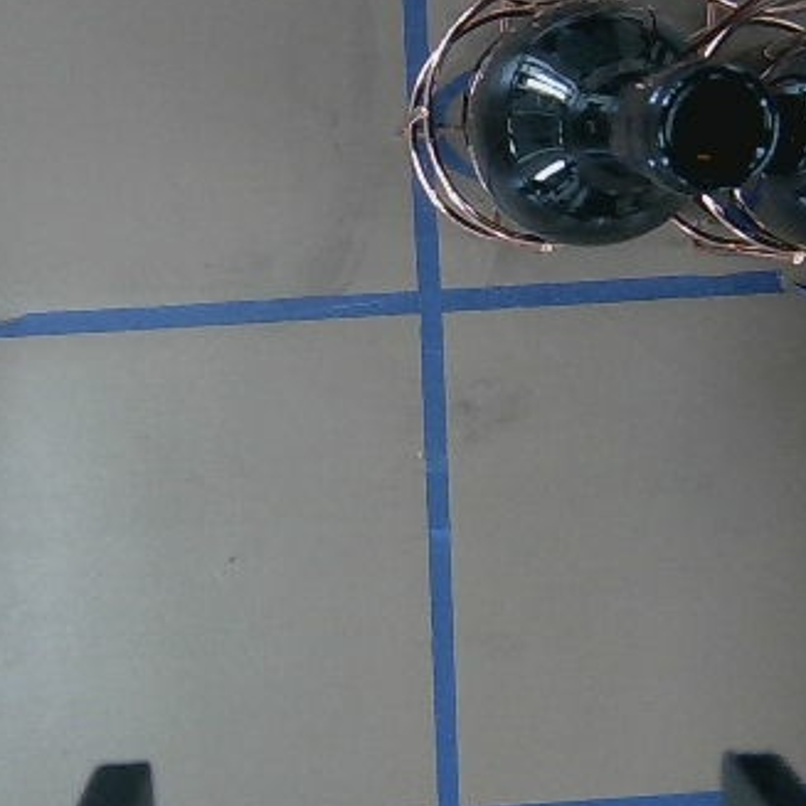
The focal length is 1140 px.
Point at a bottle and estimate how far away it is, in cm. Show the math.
Pixel: (578, 134)
Edge pixels: (556, 8), (666, 217)
Size in the image = sqrt((666 - 556)^2 + (217 - 8)^2) = 236 px
True size ≈ 6.9 cm
Depth = focal length * true size / size in the image = 1140 * 6.9 / 236 = 33.3 cm
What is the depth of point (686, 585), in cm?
51.0
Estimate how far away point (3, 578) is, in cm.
50.0
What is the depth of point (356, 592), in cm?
50.6
